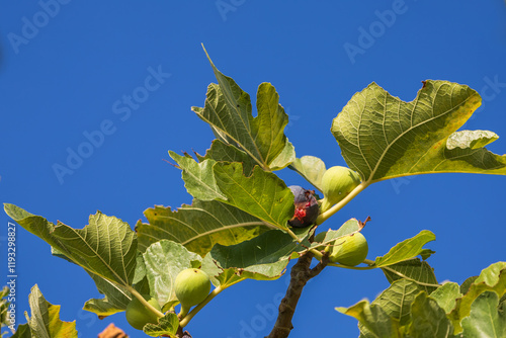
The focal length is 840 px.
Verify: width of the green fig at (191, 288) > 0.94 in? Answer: Yes
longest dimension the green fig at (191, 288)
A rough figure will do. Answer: Around 2 in
